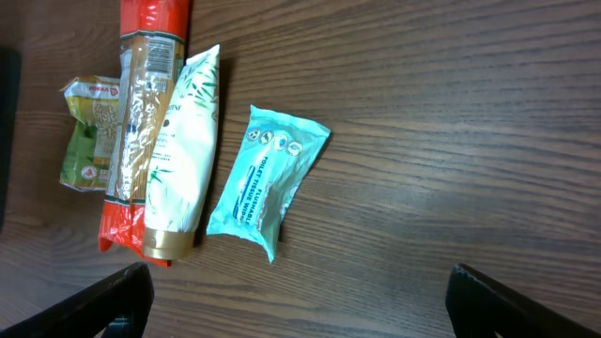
Prompt: Compute the depth of the spot at [327, 31] in camera coordinates. Give it in cm.
Response: 28.1 cm

Prompt: Ranking the spot at [499, 269] and the spot at [178, 136] by distance from the camera, which comes out farther?
Response: the spot at [178, 136]

Prompt: Compared with the spot at [57, 122], is the spot at [262, 139] farther from the camera?
Response: no

Prompt: what depth is the spot at [391, 292] at
Give it in cm.
Response: 24.1 cm

